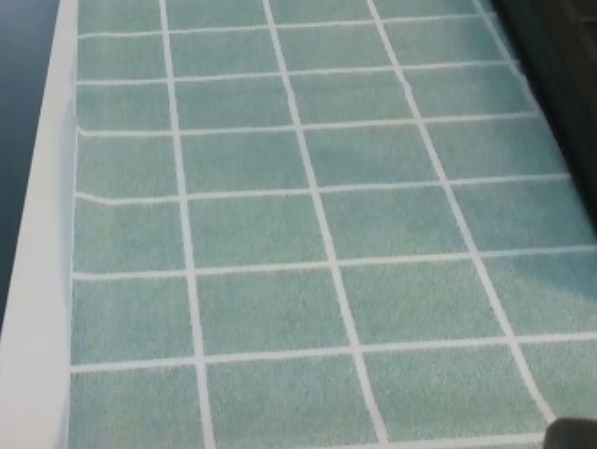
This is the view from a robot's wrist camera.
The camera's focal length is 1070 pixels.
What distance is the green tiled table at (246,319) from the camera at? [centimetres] 36.3 centimetres
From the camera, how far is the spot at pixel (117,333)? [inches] 14.0 inches
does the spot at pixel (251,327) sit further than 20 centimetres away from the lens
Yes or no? Yes
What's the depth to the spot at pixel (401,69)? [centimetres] 48.6 centimetres
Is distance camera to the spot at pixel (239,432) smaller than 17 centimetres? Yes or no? No
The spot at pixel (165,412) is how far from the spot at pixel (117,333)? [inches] 1.5 inches
